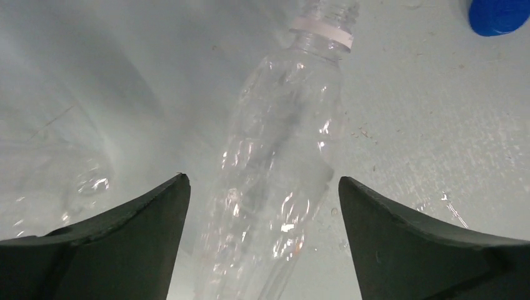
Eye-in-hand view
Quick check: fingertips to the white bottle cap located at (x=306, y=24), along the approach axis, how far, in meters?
The white bottle cap located at (x=306, y=24): 0.078 meters.
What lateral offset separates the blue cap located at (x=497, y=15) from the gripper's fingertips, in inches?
It's 5.4 inches to the right.
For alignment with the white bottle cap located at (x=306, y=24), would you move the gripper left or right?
Right.
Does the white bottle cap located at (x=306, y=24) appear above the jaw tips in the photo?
Yes.
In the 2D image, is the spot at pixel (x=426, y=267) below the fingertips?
Yes.
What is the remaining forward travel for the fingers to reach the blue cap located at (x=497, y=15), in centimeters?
About 7.8 centimeters.
